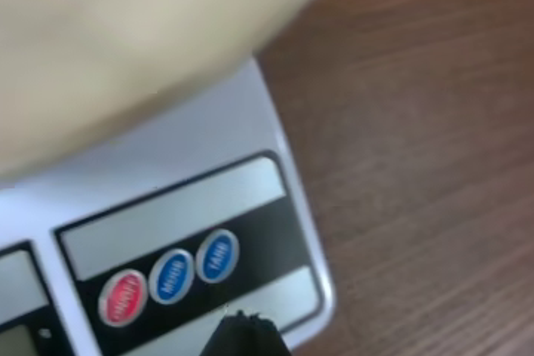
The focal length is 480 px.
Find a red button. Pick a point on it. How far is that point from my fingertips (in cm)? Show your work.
Where the fingertips would meet: pixel (248, 342), depth ~ 9.5 cm
Red button: pixel (125, 288), depth ~ 12.8 cm
Forward = object depth - fingertip depth = 12.8 - 9.5 = 3.3 cm
Right of the fingertips ~ -3.3 cm
Down from the fingertips ~ -0.3 cm
Total distance = sqrt(forward**2 + right**2 + down**2) = sqrt(3.3**2 + (-3.3)**2 + (-0.3)**2) = 4.7 cm
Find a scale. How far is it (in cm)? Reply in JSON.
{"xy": [3, 310], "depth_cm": 11.6}
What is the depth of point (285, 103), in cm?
17.6
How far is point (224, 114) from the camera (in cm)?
14.2
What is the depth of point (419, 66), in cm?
20.1
